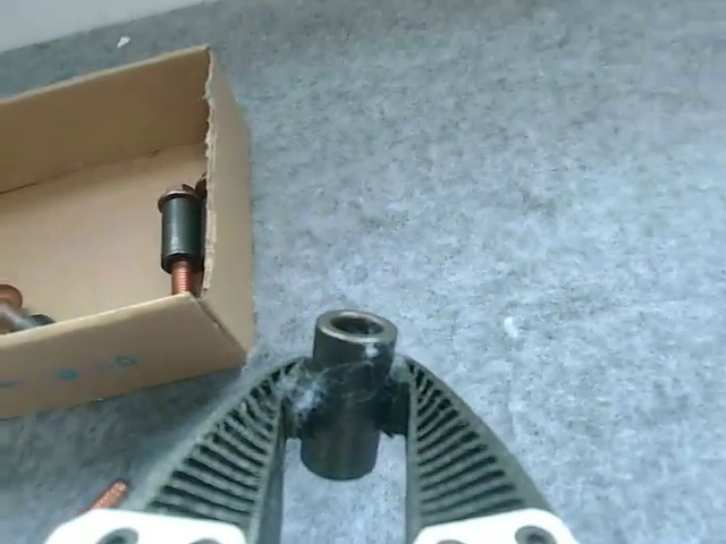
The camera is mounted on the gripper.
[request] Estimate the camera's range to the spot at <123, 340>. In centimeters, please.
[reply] 17.6 centimeters
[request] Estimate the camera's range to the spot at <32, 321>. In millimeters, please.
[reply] 220 millimeters
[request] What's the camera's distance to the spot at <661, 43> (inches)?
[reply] 10.4 inches
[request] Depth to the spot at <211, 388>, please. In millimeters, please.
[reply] 204 millimeters
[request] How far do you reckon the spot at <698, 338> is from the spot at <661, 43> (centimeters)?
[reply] 16.9 centimeters
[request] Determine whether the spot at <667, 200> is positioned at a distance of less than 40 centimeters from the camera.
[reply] yes
